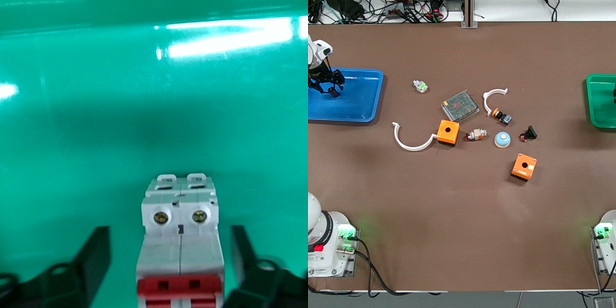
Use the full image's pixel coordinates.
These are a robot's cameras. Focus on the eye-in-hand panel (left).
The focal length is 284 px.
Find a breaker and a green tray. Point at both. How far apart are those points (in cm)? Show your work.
Breaker: pixel (179, 250), depth ≈ 11.9 cm
Green tray: pixel (260, 103), depth ≈ 16.1 cm
Difference in the image plane ≈ 8.0 cm
Depth difference = 16.1 − 11.9 = 4.2 cm
Distance = √(difference in the image plane² + depth difference²) = √(8.0² + 4.2²) = 9.0 cm
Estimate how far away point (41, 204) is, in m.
0.172
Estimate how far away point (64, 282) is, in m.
0.103
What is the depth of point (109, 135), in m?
0.164
